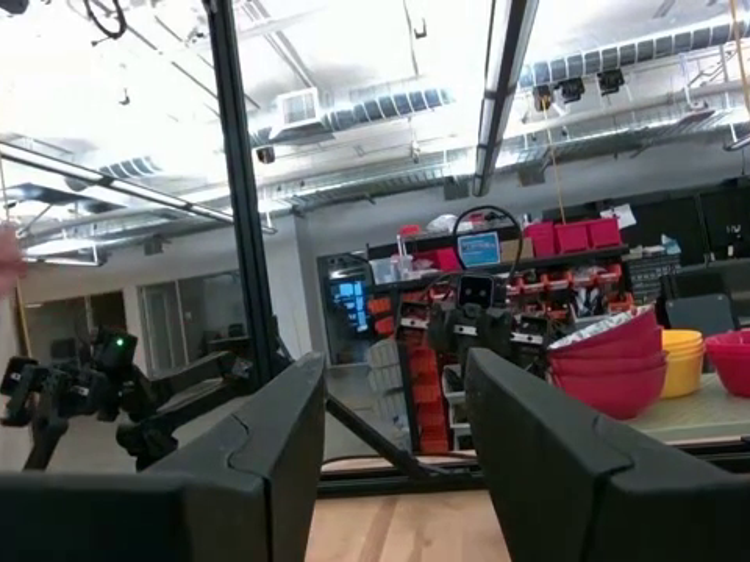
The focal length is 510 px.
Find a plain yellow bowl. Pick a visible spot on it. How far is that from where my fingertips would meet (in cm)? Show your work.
Where the fingertips would meet: at (391, 370), depth ≈ 10.9 cm
Plain yellow bowl: at (682, 381), depth ≈ 57.1 cm
Ahead = object depth − fingertip depth = 57.1 − 10.9 = 46.2 cm
Right of the fingertips ≈ 37.8 cm
Down from the fingertips ≈ 9.3 cm
Straight-line distance = √(ahead² + right² + down²) = √(46.2² + 37.8² + 9.3²) = 60.4 cm
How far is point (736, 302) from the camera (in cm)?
207.4
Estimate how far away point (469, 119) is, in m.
4.25
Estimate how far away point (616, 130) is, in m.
4.04
